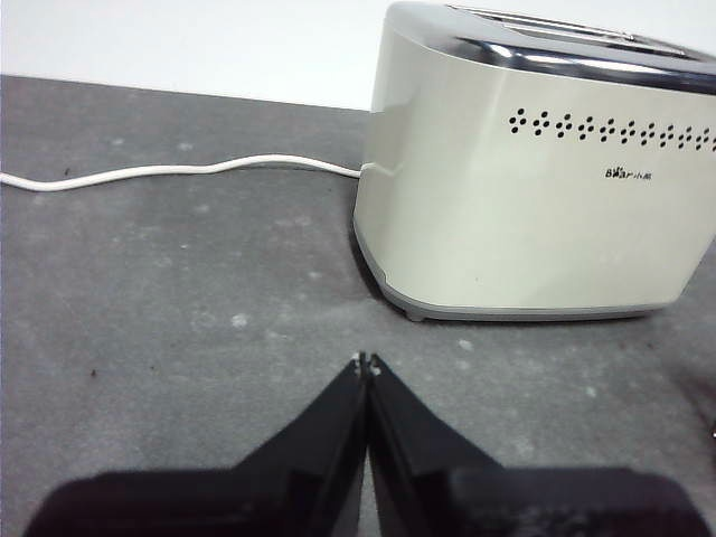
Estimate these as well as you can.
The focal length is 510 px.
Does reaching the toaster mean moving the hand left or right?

Right.

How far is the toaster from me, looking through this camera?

About 285 millimeters.

